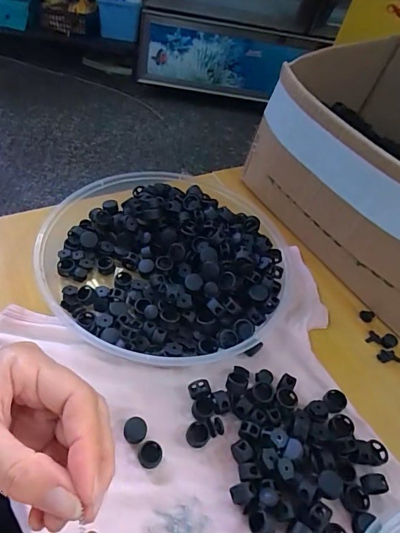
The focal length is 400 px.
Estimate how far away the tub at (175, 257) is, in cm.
38.3
